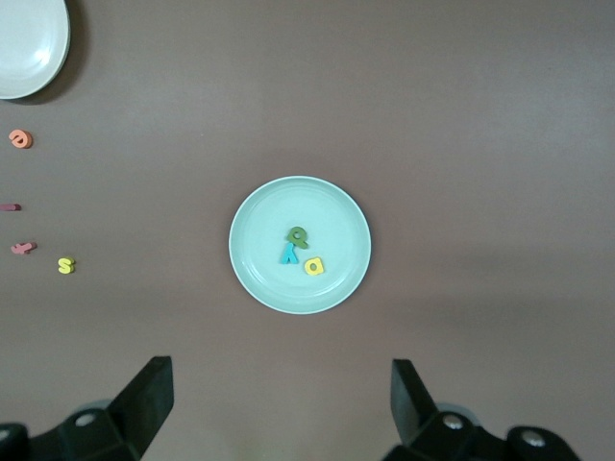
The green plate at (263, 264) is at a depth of 547 millimeters.
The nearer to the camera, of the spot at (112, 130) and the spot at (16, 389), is the spot at (112, 130).
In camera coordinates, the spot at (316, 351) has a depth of 576 millimeters.
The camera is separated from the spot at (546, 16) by 469 millimeters.
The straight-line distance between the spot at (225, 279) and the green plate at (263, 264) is 67 millimeters.
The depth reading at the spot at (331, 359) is 577 millimeters.
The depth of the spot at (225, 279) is 562 millimeters.
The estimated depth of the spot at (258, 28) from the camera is 491 millimeters.
